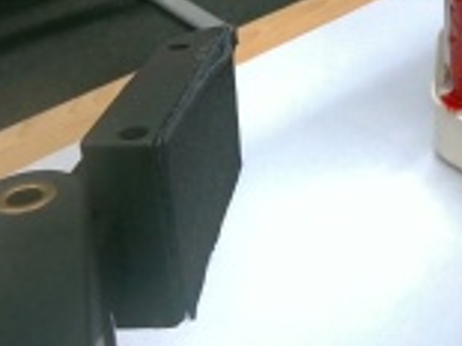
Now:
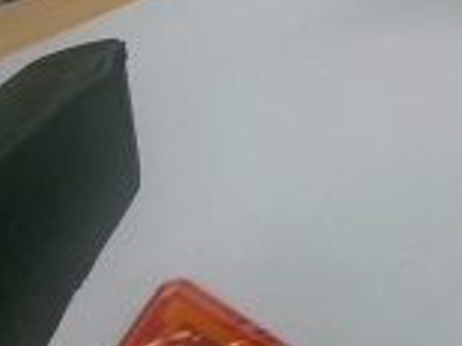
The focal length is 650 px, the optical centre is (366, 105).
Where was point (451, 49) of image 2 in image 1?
[341, 198]
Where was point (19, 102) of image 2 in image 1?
on the gripper
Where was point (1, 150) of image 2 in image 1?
on the gripper
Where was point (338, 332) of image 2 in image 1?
out of view
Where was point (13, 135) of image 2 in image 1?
on the gripper
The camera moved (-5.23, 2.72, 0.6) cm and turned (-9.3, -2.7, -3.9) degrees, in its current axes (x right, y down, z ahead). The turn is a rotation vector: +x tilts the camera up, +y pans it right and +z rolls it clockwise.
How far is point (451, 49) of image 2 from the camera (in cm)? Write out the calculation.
Same point in image 1: (341, 198)
Lens distortion: small
Without the rotation = (341, 198) rotated by (9.3, 2.7, 3.9) degrees = (369, 91)
Shift in x = 369 - 451 = -82 px
Pixels from centre = 369 - 366 = 3 px
Depth = (focal length * move right - pixels from centre * move ahead) / shift = (650 * (-5.23) - 3 * 0.6) / (-82) = (-3399.5 - 1.8) / (-82) = -3401.3 / (-82) = 41.5 cm
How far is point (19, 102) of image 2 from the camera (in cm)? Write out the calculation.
Same point in image 1: it moves with the camera, so can't triangulate
Depth by eye ≈ 7.5 cm
